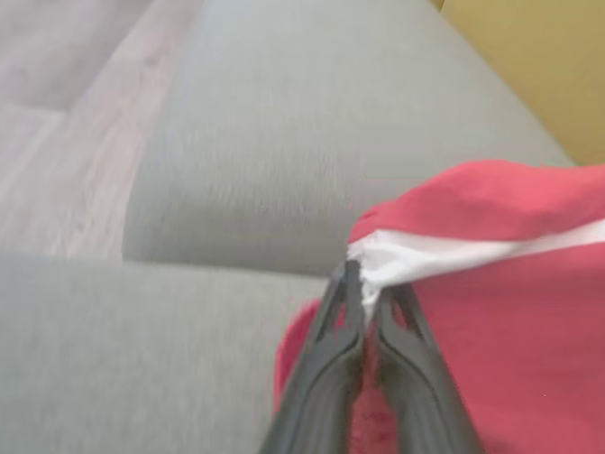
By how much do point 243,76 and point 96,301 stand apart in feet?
1.141

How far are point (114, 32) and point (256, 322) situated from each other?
139.5cm

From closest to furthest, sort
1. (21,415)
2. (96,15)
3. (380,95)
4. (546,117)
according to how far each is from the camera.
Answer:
(21,415)
(380,95)
(546,117)
(96,15)

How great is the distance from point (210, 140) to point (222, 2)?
0.429 metres

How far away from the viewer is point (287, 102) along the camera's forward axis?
1.582 feet

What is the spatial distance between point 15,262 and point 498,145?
0.486 metres

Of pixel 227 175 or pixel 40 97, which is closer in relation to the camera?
pixel 227 175

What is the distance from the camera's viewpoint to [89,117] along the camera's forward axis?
3.391 feet

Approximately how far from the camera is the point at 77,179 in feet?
2.869

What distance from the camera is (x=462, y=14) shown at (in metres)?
1.113

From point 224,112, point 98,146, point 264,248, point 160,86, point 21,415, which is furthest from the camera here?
point 160,86

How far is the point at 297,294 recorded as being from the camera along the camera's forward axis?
0.915 ft

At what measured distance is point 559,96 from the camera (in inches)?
27.43

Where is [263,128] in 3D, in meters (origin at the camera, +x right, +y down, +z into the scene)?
(-0.037, -0.096, 0.443)

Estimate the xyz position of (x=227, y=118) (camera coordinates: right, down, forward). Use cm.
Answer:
(-7.2, -10.7, 45.1)

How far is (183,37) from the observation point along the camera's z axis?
1478mm

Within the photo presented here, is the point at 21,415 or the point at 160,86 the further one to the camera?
the point at 160,86

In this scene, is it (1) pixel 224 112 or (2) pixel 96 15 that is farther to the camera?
(2) pixel 96 15

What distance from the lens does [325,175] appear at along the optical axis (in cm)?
41.9

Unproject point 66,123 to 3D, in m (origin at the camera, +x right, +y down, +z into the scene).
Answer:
(-0.491, -0.218, 0.997)

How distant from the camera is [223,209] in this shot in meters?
0.397

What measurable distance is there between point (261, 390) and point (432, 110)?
1.428 feet

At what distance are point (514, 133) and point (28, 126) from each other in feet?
3.034
